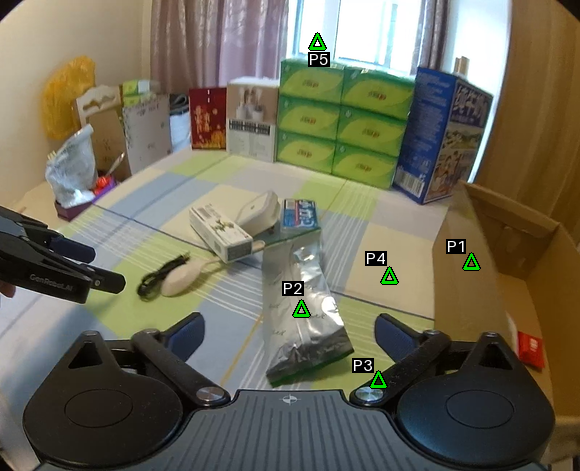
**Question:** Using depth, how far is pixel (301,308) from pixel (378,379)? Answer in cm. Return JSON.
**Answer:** {"estimate_cm": 17.8}

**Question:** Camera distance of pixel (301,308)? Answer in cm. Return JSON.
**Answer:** {"estimate_cm": 23.9}

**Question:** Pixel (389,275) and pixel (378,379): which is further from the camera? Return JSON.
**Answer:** {"estimate": "pixel (389,275)"}

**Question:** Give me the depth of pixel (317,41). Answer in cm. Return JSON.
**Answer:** {"estimate_cm": 124.7}

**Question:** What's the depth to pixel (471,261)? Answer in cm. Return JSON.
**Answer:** {"estimate_cm": 22.1}

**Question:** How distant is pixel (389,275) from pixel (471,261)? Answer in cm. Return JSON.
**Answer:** {"estimate_cm": 13.7}

